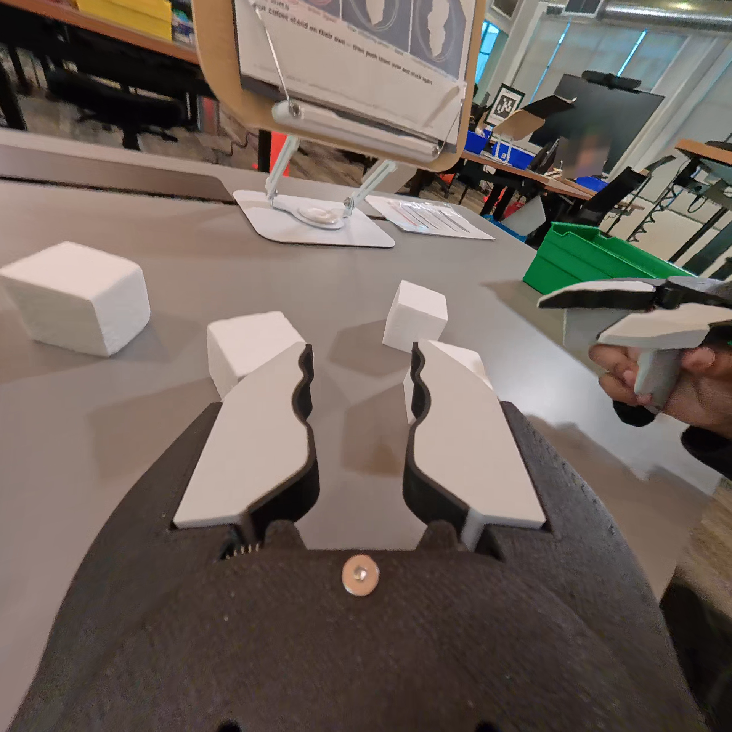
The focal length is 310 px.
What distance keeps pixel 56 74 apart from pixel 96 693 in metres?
2.223

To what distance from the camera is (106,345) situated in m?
0.197

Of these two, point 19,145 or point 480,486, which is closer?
point 480,486

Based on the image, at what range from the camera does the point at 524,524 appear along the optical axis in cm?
6.1

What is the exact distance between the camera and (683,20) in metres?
4.309

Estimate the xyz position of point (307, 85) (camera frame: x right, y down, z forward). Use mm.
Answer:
(-57, -276, 302)

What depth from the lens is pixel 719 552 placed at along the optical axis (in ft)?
3.896

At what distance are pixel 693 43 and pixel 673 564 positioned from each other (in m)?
7.985

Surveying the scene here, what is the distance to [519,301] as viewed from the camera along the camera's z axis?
19.46 inches

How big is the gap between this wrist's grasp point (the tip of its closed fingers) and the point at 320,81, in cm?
32.2

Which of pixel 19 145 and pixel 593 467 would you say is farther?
pixel 19 145

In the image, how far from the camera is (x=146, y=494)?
0.066 meters

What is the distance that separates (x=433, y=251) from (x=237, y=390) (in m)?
0.523

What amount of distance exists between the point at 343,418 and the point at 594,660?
0.191 m

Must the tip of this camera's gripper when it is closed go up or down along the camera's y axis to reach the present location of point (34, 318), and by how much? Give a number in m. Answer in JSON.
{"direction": "up", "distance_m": 0.019}

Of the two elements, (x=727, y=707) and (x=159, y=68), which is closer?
(x=727, y=707)

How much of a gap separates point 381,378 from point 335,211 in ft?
1.231

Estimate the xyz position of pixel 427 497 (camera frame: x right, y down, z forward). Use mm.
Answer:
(14, 30, 70)

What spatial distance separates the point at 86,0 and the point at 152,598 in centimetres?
182.8

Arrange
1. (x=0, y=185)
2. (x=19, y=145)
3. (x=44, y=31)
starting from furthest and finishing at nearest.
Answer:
1. (x=44, y=31)
2. (x=19, y=145)
3. (x=0, y=185)

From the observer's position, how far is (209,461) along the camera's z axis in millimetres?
73

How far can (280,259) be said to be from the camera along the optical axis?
36.8 cm

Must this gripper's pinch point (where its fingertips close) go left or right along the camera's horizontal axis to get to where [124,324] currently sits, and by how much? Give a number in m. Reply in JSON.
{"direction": "left", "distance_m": 0.161}

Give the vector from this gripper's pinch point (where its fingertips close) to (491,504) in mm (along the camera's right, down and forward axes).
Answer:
(28, 39, -80)

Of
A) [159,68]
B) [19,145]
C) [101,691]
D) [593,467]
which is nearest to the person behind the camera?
[101,691]

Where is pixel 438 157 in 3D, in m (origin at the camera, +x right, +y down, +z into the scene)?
(0.100, -0.286, 0.422)

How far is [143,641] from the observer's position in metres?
0.043
